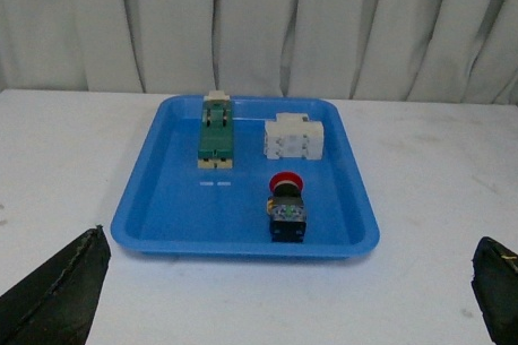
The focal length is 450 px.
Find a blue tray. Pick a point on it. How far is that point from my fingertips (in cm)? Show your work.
Where the fingertips would meet: pixel (282, 233), depth ≈ 10.2 cm
Blue tray: pixel (179, 207), depth ≈ 51.2 cm
Ahead = object depth - fingertip depth = 51.2 - 10.2 = 41.0 cm
Right of the fingertips ≈ -8.1 cm
Down from the fingertips ≈ 5.7 cm
Total distance = √(ahead² + right² + down²) = √(41.0² + (-8.1)² + 5.7²) = 42.2 cm
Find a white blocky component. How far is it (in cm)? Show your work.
Pixel: (294, 136)
Edge pixels: (265, 136), (322, 136)
Apparent span = 322 - 265 = 57 px
True span ≈ 7.4 cm
Distance = focal length · true span / apparent span = 450 · 7.4 / 57 = 58.4 cm
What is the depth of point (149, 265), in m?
0.437
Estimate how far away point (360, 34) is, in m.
0.683
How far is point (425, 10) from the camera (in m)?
0.658
